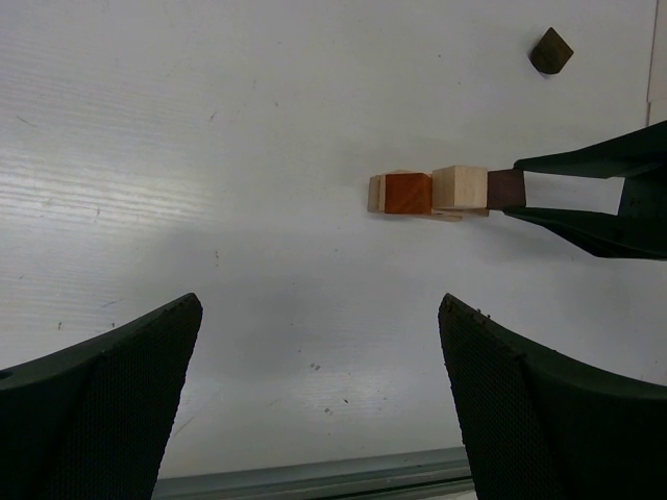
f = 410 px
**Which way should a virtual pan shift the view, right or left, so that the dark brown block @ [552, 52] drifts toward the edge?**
Left

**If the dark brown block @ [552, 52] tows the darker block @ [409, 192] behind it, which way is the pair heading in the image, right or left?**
Right

